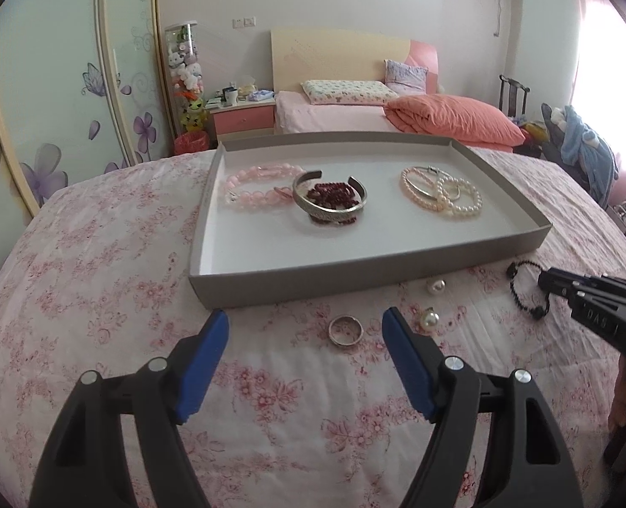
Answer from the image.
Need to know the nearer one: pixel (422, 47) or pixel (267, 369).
pixel (267, 369)
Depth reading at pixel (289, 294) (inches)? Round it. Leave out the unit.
6
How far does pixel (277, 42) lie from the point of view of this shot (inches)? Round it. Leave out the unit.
57
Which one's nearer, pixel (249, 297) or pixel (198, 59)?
pixel (249, 297)
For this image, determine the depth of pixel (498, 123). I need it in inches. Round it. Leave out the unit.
38
